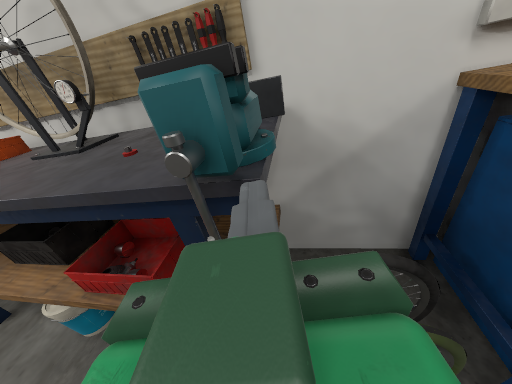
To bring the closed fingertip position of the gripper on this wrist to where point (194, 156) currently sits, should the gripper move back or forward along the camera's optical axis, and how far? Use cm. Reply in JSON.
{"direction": "forward", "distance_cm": 4.2}

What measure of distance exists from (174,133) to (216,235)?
0.137 metres

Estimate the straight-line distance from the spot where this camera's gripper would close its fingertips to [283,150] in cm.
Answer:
78.4

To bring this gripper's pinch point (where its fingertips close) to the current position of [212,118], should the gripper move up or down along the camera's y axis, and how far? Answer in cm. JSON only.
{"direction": "up", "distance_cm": 7.9}

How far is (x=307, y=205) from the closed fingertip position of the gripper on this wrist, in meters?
0.945

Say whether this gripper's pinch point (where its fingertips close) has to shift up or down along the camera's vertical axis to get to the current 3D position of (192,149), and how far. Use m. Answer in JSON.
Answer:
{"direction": "up", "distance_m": 0.048}

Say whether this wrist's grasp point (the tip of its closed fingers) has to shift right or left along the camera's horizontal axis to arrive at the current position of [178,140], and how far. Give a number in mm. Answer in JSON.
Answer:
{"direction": "left", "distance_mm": 75}

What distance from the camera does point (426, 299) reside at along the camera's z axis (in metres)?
0.620

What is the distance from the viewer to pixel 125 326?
0.062 meters

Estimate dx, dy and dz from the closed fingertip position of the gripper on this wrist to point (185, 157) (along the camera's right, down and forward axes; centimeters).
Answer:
(-6.9, -3.7, 3.0)

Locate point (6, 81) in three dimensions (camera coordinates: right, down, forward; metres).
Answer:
(-0.839, -0.372, 0.648)

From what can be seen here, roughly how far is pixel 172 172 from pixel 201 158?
0.034 meters

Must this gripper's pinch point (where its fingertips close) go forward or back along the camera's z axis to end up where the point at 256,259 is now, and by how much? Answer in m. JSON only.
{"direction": "back", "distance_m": 0.110}

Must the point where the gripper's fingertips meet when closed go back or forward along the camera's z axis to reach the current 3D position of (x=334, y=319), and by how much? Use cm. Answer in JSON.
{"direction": "back", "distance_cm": 10.4}

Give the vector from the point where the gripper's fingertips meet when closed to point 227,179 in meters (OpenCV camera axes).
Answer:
(-0.045, -0.023, 0.148)

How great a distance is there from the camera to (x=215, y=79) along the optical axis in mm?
189

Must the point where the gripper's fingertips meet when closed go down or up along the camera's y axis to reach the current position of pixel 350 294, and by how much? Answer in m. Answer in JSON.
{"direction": "down", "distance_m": 0.028}

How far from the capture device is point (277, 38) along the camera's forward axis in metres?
0.681

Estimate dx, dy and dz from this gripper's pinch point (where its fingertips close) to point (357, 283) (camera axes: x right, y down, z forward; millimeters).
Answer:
(32, 26, -98)

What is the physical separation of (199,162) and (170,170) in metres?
0.031
